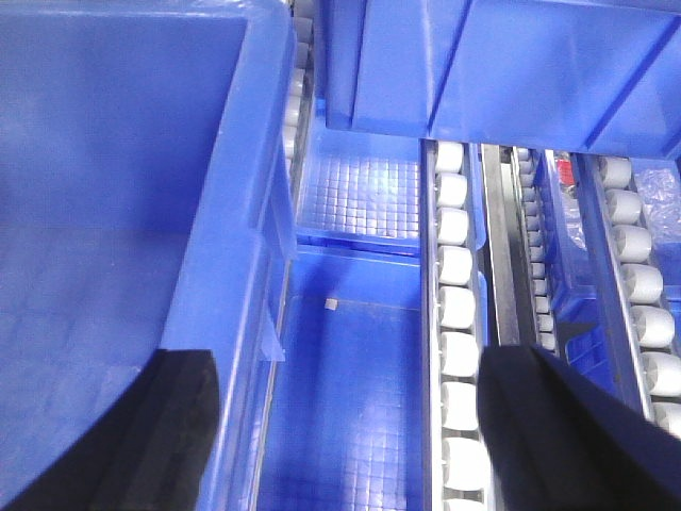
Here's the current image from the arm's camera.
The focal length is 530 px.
What distance is the point at 650,114 from the camera at, in centimeters? Format: JSON
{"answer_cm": 41.1}
What distance is the point at 159,494 from the camera at, in centimeters? Format: JSON
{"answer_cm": 7.6}
What distance is the blue bin located at 97,160 from the camera at, in centimeters? Format: JSON
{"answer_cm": 30.4}
What distance is the point at 400,419 from the camera at, in centimeters? Format: JSON
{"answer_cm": 82.9}
What distance is the point at 403,218 from the camera at, in centimeters? Format: JSON
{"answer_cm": 94.8}
What distance is the point at 151,166 from the camera at, in centimeters? Format: JSON
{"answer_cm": 30.5}
Estimate the distance between the camera and the point at 110,454. Use centimeters. Format: JSON
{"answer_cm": 7.8}
Quick one: depth of the point at 617,68, in centimeters? Format: JSON
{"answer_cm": 38.2}
